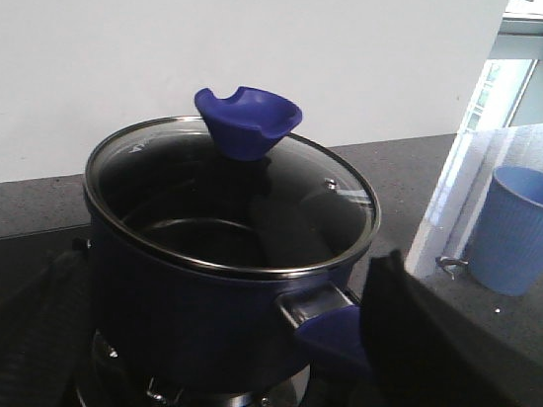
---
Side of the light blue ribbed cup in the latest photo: right.
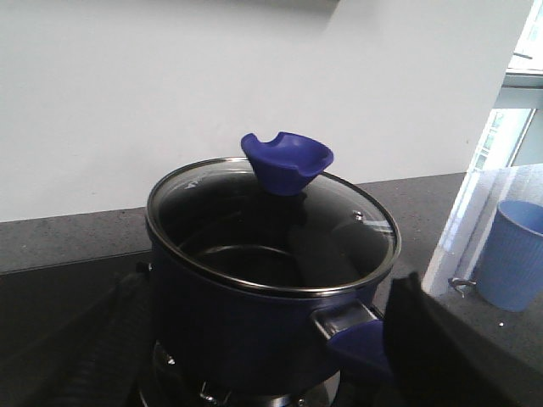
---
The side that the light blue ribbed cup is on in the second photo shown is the right.
